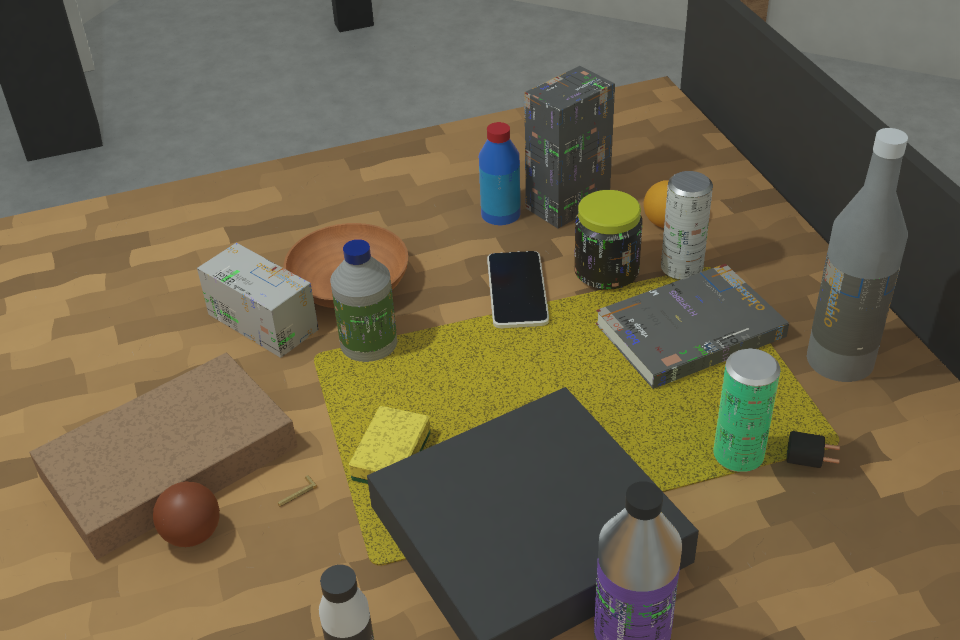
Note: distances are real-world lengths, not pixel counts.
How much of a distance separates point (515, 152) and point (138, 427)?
23.31 inches

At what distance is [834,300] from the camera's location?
4.113 ft

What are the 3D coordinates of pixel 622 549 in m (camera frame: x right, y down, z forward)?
(0.117, 0.189, 0.955)

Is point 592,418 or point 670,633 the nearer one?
point 670,633

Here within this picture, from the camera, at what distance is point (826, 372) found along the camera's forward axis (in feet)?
4.316

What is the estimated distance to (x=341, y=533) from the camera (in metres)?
1.177

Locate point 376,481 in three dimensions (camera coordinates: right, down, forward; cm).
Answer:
(-10.3, 16.1, 115.8)

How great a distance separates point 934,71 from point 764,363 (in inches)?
107.30

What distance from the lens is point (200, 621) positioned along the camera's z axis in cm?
110.3

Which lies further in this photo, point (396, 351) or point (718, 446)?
point (396, 351)

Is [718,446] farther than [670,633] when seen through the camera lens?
Yes

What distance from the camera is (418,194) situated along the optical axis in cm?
162.1

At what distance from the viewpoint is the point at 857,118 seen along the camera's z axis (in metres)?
1.431

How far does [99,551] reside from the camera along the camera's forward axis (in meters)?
1.158

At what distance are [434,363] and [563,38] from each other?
8.611 feet

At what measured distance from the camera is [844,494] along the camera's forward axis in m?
1.192

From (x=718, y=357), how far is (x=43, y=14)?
2.420 metres
